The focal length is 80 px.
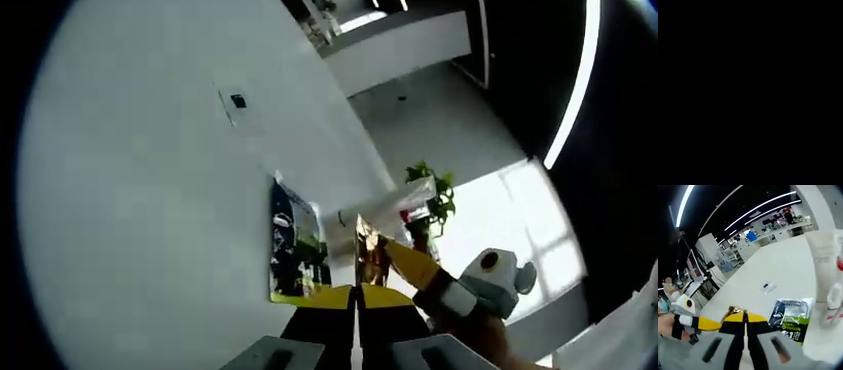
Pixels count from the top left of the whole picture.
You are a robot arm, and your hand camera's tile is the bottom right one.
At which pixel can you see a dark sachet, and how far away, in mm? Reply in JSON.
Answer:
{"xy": [792, 318], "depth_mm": 172}

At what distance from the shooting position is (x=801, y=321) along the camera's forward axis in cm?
14.9

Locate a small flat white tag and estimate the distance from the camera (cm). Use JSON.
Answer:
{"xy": [768, 287], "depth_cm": 33.8}

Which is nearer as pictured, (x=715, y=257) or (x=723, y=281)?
(x=723, y=281)

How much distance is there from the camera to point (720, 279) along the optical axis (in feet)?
6.656

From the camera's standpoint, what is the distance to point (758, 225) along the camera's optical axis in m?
4.727

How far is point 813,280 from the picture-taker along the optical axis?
22.9 cm

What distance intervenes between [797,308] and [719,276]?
207.0 centimetres

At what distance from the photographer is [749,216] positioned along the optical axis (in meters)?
4.367

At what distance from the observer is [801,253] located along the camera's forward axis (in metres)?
0.418

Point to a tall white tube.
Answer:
(823, 262)

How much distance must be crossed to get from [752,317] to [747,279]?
401 millimetres

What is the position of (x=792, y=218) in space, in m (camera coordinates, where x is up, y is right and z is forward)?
(2.650, 1.940, 2.552)

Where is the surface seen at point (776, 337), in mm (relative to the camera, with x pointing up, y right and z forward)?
(-49, 22, 50)

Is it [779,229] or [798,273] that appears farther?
[779,229]

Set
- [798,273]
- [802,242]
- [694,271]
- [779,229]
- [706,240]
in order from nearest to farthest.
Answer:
[798,273], [802,242], [694,271], [779,229], [706,240]

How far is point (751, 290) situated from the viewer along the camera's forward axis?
379mm

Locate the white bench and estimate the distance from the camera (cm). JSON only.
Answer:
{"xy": [785, 267], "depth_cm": 38.5}

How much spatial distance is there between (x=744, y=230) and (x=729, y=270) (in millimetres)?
3251

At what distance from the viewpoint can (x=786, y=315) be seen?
187 mm

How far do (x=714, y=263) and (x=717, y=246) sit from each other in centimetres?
108.1
